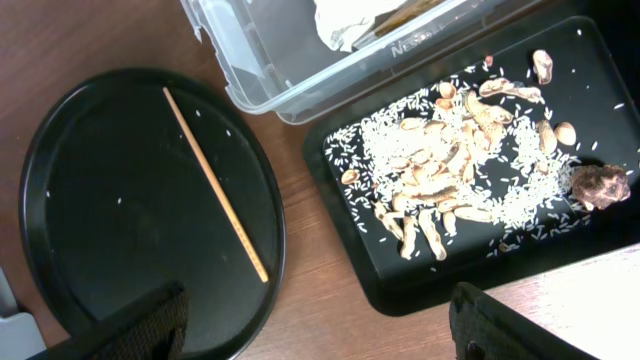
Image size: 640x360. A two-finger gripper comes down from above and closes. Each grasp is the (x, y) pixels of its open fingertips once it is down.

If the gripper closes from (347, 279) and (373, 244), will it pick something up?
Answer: Yes

